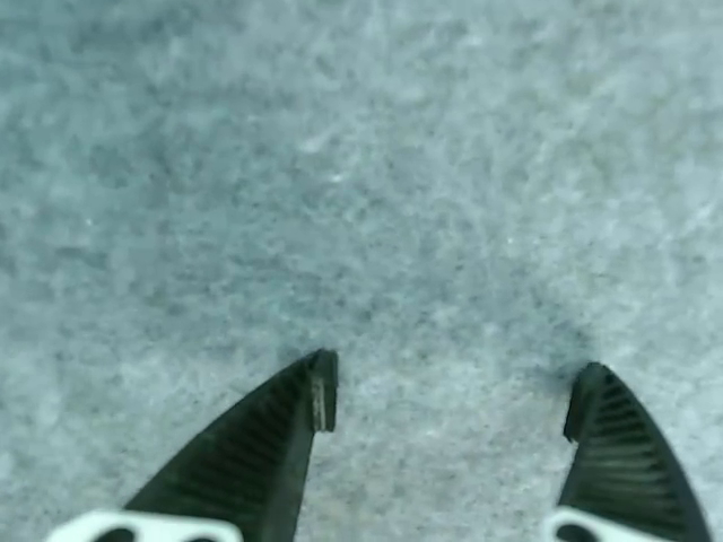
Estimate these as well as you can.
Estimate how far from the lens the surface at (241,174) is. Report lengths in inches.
3.9
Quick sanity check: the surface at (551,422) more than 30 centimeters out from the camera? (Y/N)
N.
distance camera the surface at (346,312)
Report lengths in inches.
4.3
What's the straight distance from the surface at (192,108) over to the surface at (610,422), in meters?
0.098
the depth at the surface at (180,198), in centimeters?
10.2
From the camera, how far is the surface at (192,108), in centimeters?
9.6
